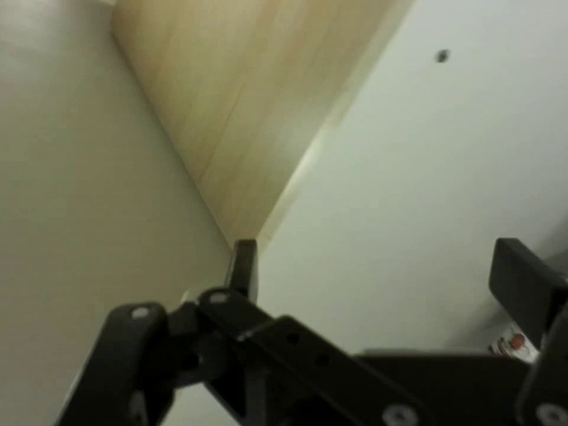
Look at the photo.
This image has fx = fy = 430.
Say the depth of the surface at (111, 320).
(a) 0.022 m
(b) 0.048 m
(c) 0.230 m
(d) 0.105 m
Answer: d
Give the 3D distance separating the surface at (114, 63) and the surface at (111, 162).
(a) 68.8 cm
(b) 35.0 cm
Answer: a
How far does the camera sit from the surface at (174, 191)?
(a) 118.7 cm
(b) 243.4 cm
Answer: a
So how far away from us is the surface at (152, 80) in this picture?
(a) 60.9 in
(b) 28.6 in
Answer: a
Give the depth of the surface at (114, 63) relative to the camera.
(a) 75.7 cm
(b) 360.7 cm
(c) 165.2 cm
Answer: c
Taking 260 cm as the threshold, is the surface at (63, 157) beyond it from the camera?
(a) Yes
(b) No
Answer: b
